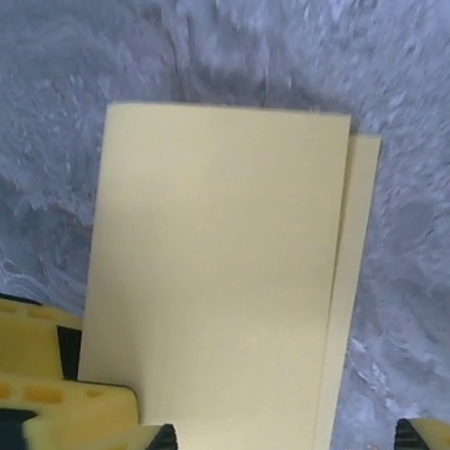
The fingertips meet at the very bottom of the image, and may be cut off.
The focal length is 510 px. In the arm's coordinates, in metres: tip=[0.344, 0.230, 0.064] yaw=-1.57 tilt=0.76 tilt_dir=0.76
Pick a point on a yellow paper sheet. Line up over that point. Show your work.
Yellow paper sheet: at (213, 280)
Spot straight below the gripper: (388, 398)
Error right in the image: about -0.049 m
Error up in the image: about 0.033 m
Image right, in the arm's axes = (cos(yaw), sin(yaw)) = (cos(-1.57), sin(-1.57)) = (0.001, -1.000)
Image up, in the arm's axes = (-sin(yaw), cos(yaw)) = (1.000, 0.001)
Move = error right * image right + error up * image up = -0.049 * (0.001, -1.000) + 0.033 * (1.000, 0.001) = (0.033, 0.049) m
Goal = tip + move = (0.344, 0.230) + (0.033, 0.049) = (0.377, 0.279) m
Distance to move = sqrt(0.033^2 + 0.049^2) = 0.059 m
Lined up before the move (within 0.02 m)? 0.059 >= 0.02, so no
